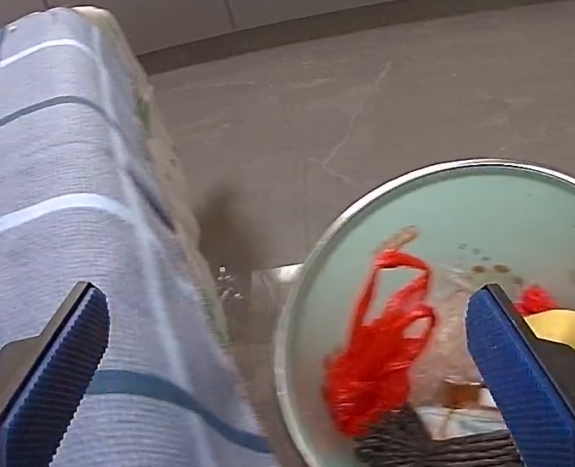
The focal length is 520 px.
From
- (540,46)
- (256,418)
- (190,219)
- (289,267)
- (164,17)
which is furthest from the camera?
(164,17)

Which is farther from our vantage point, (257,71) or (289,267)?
(257,71)

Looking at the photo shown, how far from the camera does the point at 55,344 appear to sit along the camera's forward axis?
0.298 feet

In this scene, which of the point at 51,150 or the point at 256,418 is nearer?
the point at 256,418

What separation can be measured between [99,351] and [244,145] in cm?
93.1

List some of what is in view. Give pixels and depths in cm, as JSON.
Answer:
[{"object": "pale green basin", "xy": [505, 207], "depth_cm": 32.6}, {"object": "blue checked tablecloth", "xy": [80, 241], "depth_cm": 22.2}, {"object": "yellow sponge", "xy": [569, 326], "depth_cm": 26.1}, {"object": "red plastic bag", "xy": [373, 351], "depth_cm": 31.2}, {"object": "dark knitted rag", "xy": [433, 453], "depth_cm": 29.2}]

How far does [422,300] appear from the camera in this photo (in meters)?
0.304

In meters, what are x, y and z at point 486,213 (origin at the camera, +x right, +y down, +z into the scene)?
(0.134, -0.011, 0.337)

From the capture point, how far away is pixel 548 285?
358 millimetres

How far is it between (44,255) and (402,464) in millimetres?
235

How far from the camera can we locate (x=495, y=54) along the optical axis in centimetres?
100.6

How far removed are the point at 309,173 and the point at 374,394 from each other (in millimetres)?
644

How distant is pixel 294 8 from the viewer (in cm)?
110.4

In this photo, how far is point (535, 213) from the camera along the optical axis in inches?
12.42

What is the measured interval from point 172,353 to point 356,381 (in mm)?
154

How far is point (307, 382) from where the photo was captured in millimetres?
301

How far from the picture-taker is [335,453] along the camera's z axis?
0.285m

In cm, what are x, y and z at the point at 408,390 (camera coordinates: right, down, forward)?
(7.7, 10.2, 32.2)
